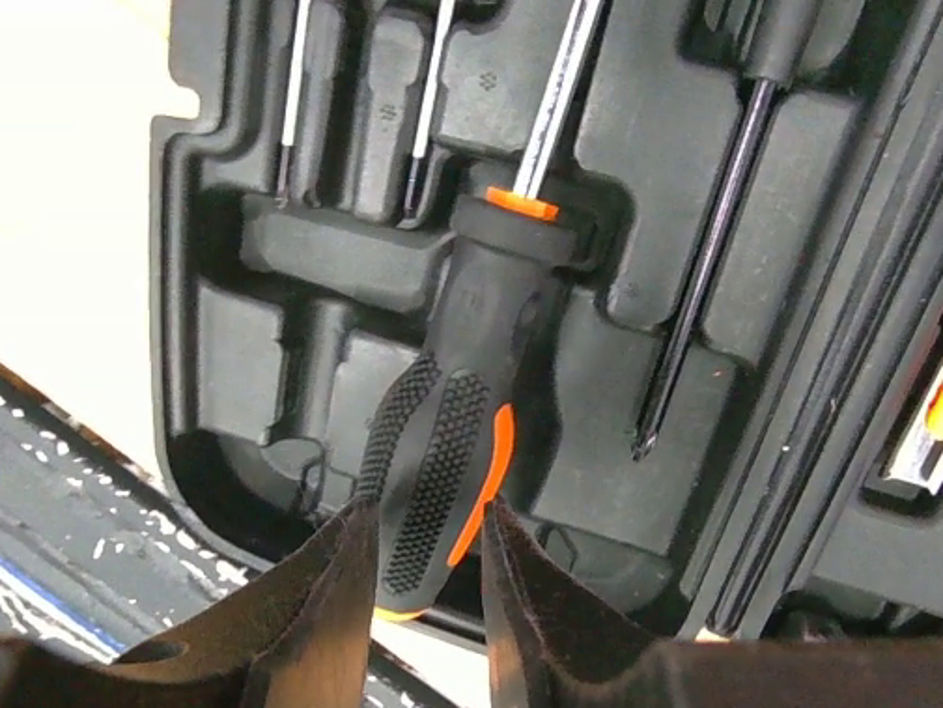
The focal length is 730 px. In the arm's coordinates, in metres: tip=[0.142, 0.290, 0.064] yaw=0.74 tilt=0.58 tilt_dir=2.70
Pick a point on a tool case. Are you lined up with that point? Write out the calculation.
Tool case: pixel (794, 505)
Spot straight below the gripper: (434, 510)
Offset right in the picture ≈ 0.074 m
Offset up in the picture ≈ 0.001 m
Picture right, in the arm's axes = (cos(yaw), sin(yaw)) = (cos(0.74), sin(0.74)) = (0.738, 0.674)
Picture up, in the arm's axes = (-sin(yaw), cos(yaw)) = (-0.674, 0.738)
Move = offset right * picture right + offset up * picture up = 0.074 * (0.738, 0.674) + 0.001 * (-0.674, 0.738) = (0.054, 0.051) m
Target = tip + move = (0.142, 0.290) + (0.054, 0.051) = (0.196, 0.341) m
Distance to move = sqrt(0.054^2 + 0.051^2) = 0.074 m
Lined up (within 0.02 m)? 0.074 >= 0.02, so no
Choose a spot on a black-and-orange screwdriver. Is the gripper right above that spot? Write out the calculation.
Black-and-orange screwdriver: pixel (441, 434)
Spot straight below the gripper: (434, 510)
Offset right in the picture ≈ 0.001 m
Offset up in the picture ≈ 0.016 m
Picture right, in the arm's axes = (cos(yaw), sin(yaw)) = (cos(0.74), sin(0.74)) = (0.738, 0.674)
Picture up, in the arm's axes = (-sin(yaw), cos(yaw)) = (-0.674, 0.738)
Move = offset right * picture right + offset up * picture up = 0.001 * (0.738, 0.674) + 0.016 * (-0.674, 0.738) = (-0.010, 0.012) m
Target = tip + move = (0.142, 0.290) + (-0.010, 0.012) = (0.132, 0.302) m
Distance to move = sqrt((-0.010)^2 + 0.012^2) = 0.016 m
Lined up (within 0.02 m)? 0.016 < 0.02, so yes
